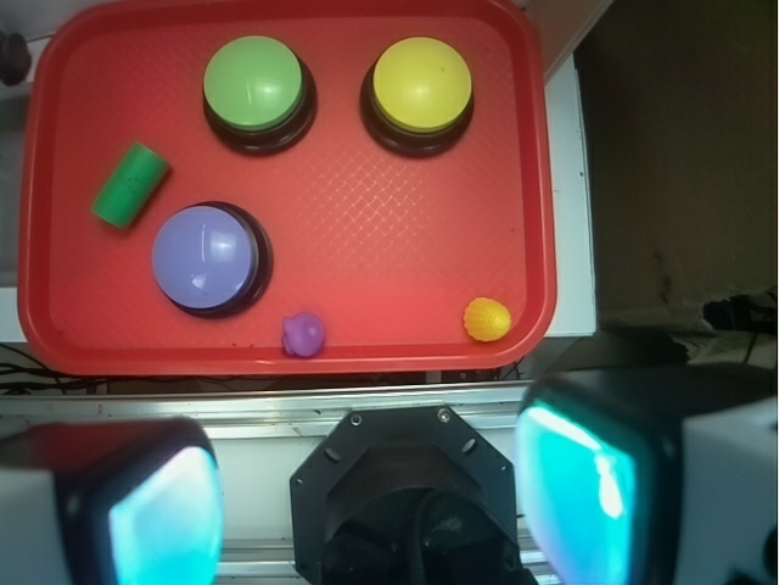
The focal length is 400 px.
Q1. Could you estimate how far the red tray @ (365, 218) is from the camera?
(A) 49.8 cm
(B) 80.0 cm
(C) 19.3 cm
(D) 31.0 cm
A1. D

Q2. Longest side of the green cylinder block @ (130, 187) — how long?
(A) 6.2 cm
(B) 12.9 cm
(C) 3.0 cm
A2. A

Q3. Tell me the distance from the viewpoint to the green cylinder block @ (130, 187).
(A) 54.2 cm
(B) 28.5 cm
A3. B

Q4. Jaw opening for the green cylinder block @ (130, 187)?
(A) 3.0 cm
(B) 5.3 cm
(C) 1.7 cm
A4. A

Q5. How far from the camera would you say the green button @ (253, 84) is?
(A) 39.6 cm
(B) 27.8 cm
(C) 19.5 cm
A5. B

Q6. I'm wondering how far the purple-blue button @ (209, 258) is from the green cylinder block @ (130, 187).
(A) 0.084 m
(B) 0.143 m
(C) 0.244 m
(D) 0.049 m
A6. A

